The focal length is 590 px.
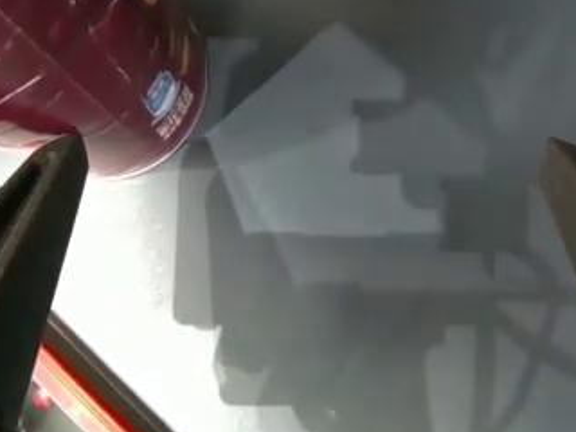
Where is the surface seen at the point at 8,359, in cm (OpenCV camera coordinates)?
(-4.1, 2.1, 8.7)

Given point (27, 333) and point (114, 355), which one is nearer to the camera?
point (27, 333)

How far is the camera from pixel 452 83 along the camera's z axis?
0.688 ft

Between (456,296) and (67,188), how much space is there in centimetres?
13.6

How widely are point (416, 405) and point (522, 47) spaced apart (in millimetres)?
132

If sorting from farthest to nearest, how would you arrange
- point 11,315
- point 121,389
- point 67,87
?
point 121,389
point 67,87
point 11,315

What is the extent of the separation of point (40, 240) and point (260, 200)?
4.15 inches

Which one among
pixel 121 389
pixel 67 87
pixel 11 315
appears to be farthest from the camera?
pixel 121 389

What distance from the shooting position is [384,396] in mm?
194

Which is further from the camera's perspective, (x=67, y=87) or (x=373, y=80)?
(x=373, y=80)

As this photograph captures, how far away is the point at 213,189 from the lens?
0.198 metres

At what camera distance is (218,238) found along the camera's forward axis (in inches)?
7.72

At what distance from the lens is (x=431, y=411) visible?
0.195 m

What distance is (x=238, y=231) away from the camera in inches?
7.75

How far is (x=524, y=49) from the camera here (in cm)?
21.4

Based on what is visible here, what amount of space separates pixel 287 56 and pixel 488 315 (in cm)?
11.2

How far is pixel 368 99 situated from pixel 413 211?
0.042 m

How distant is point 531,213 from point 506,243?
15mm

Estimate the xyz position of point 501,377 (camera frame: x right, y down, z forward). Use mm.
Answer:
(70, 52, 198)

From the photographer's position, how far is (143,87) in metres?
0.138

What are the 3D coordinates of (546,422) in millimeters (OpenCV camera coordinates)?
(84, 67, 197)

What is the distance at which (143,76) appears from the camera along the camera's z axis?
0.441 feet
